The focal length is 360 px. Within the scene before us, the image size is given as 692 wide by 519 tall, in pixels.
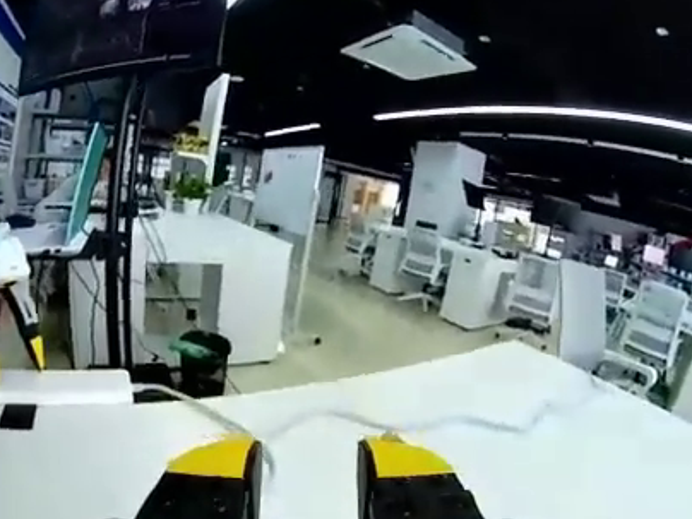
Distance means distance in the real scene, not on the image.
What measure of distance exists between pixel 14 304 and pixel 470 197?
185.26 inches

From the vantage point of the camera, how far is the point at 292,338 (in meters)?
2.494

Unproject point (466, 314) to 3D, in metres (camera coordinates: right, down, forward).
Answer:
(1.207, 0.530, 3.419)

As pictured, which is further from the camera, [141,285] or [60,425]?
[141,285]

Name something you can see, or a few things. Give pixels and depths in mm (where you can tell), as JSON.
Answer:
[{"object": "table", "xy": [584, 495]}, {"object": "strip", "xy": [57, 386], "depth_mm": 336}]

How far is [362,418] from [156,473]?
0.286 metres

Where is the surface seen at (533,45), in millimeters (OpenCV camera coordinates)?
(1657, -1842, 2397)

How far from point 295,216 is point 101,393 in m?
2.089

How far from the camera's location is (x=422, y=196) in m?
5.412

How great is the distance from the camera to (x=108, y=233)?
28.25 inches

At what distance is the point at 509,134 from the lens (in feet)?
16.178

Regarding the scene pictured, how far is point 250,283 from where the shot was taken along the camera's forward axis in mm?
1916

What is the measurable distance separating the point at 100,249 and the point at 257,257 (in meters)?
1.225

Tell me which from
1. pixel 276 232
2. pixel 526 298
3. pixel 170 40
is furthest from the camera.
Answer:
pixel 526 298

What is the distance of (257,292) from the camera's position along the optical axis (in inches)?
76.93

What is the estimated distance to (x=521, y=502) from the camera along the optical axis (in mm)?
318

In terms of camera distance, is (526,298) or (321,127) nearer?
(526,298)

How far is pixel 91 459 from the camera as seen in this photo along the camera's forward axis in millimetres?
261
